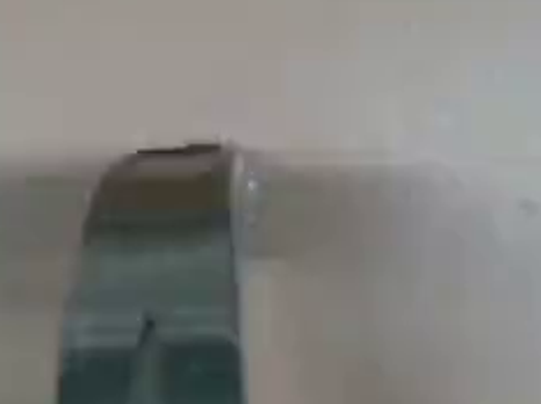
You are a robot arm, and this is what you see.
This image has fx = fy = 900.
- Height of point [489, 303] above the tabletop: 0.000 m.
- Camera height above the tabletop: 0.184 m.
